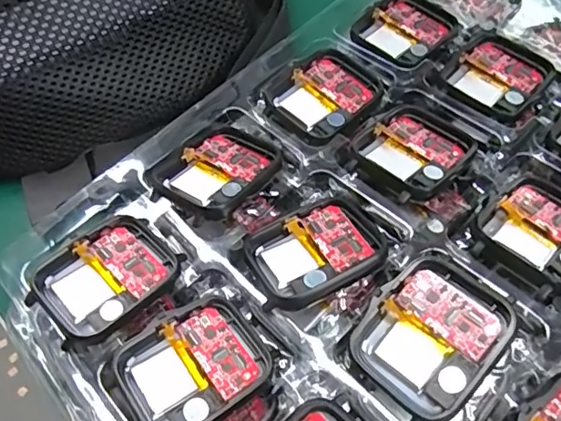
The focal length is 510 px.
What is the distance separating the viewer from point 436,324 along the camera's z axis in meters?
0.157

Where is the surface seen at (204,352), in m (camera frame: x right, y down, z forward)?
(-0.025, 0.046, 0.165)

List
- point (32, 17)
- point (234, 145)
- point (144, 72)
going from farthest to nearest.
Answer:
point (144, 72) → point (32, 17) → point (234, 145)

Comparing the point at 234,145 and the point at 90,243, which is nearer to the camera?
the point at 90,243

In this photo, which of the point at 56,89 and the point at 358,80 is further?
the point at 56,89

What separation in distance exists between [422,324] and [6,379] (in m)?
0.994

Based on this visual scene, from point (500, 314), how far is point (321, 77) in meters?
0.123

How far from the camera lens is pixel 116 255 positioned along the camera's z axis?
18.5 centimetres

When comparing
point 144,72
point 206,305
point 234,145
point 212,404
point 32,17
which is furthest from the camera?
point 144,72

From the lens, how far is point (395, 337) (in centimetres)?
16.1

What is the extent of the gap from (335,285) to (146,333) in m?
0.063

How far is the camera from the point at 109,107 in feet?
0.860

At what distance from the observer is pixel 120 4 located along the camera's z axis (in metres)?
0.249

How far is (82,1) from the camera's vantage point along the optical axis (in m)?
0.239

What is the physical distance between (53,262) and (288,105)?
4.34 inches

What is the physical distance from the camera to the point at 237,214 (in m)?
0.197

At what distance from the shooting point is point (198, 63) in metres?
0.280

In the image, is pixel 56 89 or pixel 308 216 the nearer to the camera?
pixel 308 216

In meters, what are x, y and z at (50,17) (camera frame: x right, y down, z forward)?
(-0.106, -0.089, 0.237)

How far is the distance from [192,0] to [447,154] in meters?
0.156

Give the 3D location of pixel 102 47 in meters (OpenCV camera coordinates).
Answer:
(-0.088, -0.080, 0.254)

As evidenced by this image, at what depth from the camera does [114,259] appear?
0.184m

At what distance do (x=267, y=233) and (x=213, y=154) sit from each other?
4.1 centimetres
